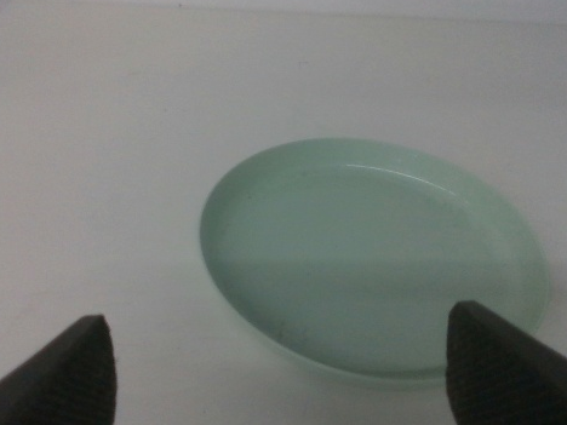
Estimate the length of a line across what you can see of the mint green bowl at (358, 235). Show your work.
Physical span ≈ 18.1 cm
Opposite edges: (203, 216), (544, 307)
Apparent span = √((544 - 203)² + (307 - 216)²) = 353 px
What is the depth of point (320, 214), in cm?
33.0
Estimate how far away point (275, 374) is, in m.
0.243
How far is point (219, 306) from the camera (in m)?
0.272
